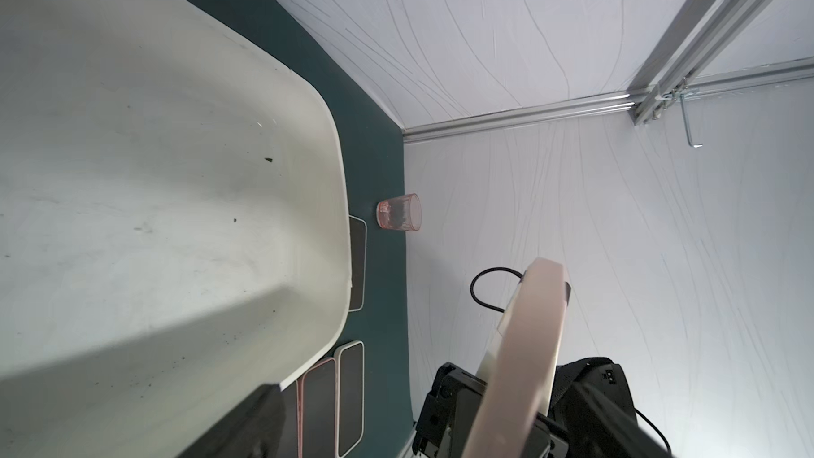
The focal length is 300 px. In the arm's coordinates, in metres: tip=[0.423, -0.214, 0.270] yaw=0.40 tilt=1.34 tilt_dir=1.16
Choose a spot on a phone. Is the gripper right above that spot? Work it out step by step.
Phone: at (351, 352)
Spot straight below the gripper: (7, 367)
Gap right in the image: about 0.367 m
Gap up in the image: about -0.024 m, ignoring height (the point only appears above the landing spot because of the viewpoint)
Image right, in the arm's axes = (cos(yaw), sin(yaw)) = (cos(0.40), sin(0.40)) = (0.921, 0.389)
Image up, in the arm's axes = (-sin(yaw), cos(yaw)) = (-0.389, 0.921)
Move = gap right * image right + gap up * image up = 0.367 * (0.921, 0.389) + (-0.024) * (-0.389, 0.921) = (0.347, 0.121) m
Goal = tip + move = (0.423, -0.214) + (0.347, 0.121) = (0.770, -0.093) m
Distance to move = sqrt(0.347^2 + 0.121^2) = 0.367 m
Lined up (within 0.02 m)? 0.367 >= 0.02, so no
